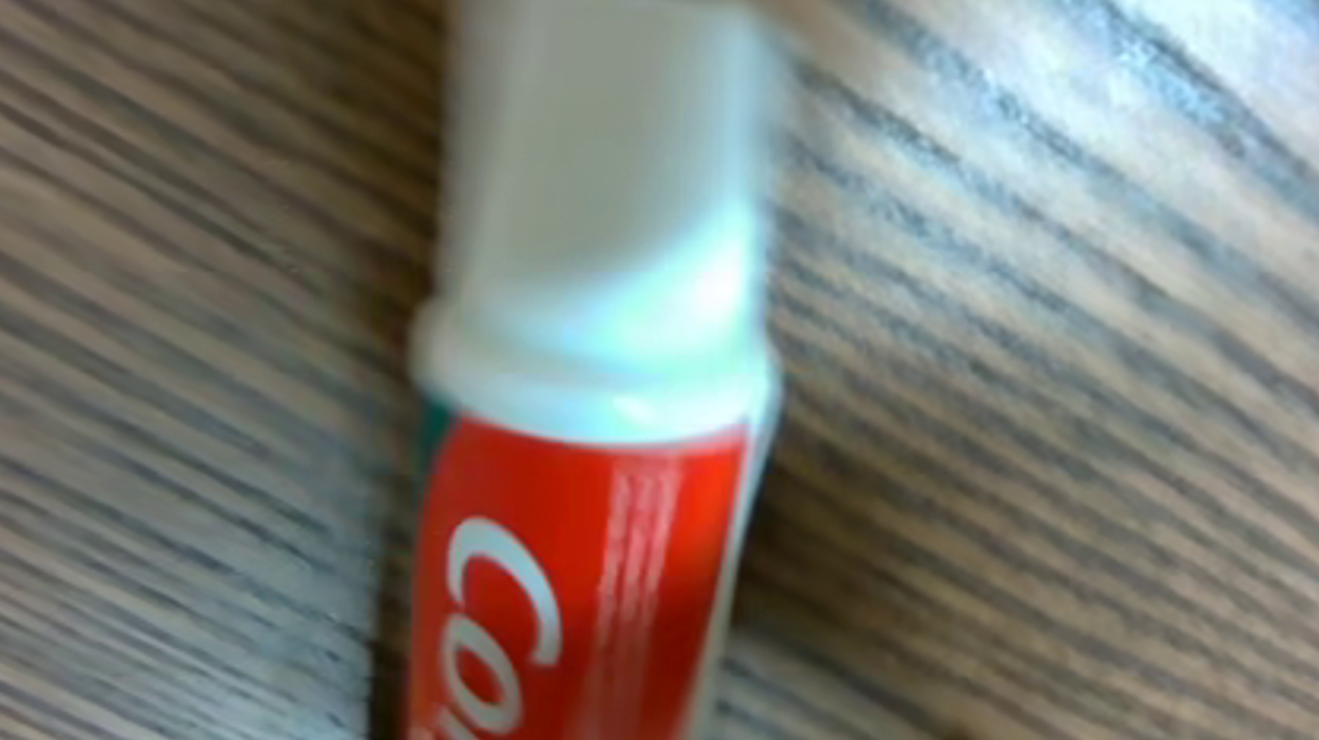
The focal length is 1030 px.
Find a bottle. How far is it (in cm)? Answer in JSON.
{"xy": [589, 343], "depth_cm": 6.6}
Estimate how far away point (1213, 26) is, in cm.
6.5
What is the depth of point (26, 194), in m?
0.07
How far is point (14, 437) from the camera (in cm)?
8.1
